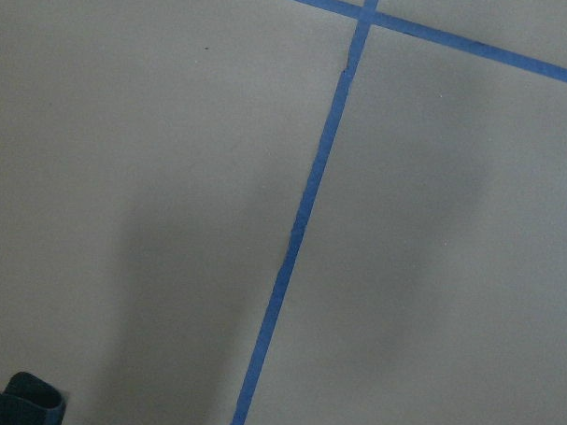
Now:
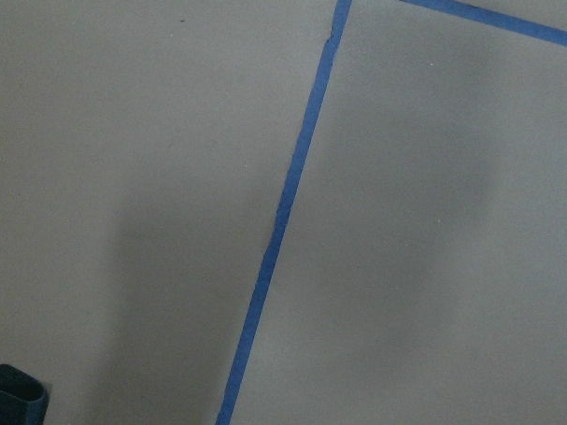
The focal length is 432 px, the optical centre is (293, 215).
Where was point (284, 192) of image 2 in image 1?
[299, 213]
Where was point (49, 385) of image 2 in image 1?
[67, 393]
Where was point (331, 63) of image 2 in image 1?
[346, 93]
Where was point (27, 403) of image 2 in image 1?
[45, 411]
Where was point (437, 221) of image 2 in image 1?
[444, 244]
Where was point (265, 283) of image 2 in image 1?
[279, 299]
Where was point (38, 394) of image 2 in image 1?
[57, 402]
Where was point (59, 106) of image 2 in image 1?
[86, 124]
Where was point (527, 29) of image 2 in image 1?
[531, 66]
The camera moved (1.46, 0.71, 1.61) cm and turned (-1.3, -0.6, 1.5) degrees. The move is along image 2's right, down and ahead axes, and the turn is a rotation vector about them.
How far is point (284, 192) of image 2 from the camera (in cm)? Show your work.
Same point in image 1: (299, 213)
Lens distortion: small
Corrected for the turn = (299, 213) rotated by (1.3, 0.6, -1.5) degrees = (303, 203)
Shift in x = 303 − 284 = 19 px
Pixels from centre = 303 − 293 = 10 px
Depth = (focal length × move right − pixels from centre × move ahead) ÷ shift = (432 × 1.46 − 10 × 1.61) ÷ 19 = (630.72 − 16.1) ÷ 19 = 614.62 ÷ 19 = 32.3 cm
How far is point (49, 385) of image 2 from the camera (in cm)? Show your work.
Same point in image 1: (67, 393)
Lens distortion: small
Corrected for the turn = (67, 393) rotated by (1.3, 0.6, -1.5) degrees = (79, 386)
Shift in x = 79 − 49 = 30 px
Pixels from centre = 79 − 293 = -214 px
Depth = (focal length × move right − pixels from centre × move ahead) ÷ shift = (432 × 1.46 − (-214) × 1.61) ÷ 30 = (630.72 − (-344.54)) ÷ 30 = 975.26 ÷ 30 = 32.5 cm
